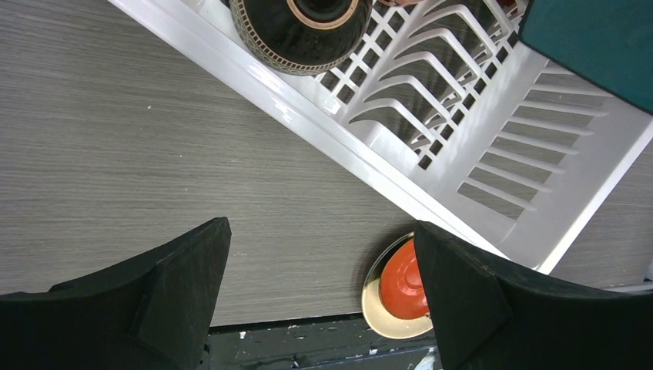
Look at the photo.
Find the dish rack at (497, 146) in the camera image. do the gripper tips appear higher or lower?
Lower.
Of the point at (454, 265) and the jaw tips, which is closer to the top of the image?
The jaw tips.
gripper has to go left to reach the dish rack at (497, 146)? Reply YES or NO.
NO.
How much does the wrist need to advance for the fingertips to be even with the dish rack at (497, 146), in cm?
17.6 cm.
